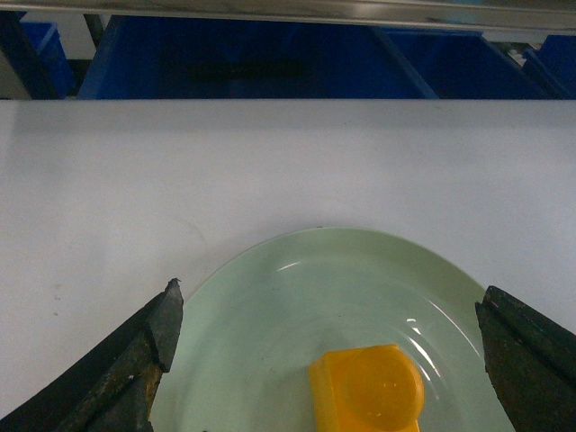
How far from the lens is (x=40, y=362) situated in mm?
158

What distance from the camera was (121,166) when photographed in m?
0.217

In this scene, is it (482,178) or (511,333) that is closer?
(511,333)

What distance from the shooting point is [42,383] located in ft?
0.503

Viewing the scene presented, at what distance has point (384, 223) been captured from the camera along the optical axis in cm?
22.1

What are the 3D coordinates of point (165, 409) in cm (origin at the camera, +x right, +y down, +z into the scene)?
(-5.4, 7.7, 15.1)

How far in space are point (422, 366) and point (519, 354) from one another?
101 mm

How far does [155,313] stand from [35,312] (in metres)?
0.123

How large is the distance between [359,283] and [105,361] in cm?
14.0

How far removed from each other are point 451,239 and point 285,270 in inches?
4.24

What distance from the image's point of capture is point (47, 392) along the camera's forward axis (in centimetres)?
6.6

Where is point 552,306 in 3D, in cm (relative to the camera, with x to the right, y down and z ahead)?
(14.9, 4.7, 20.9)

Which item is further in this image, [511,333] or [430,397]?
[430,397]

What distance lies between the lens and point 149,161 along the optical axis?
22.2 centimetres

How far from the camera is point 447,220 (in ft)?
0.757

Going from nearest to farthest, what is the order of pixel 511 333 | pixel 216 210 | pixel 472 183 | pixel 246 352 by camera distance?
pixel 511 333 < pixel 246 352 < pixel 216 210 < pixel 472 183

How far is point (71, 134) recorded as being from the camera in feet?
0.740

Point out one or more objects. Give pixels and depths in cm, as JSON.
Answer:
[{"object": "block", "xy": [370, 392], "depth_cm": 11.2}]
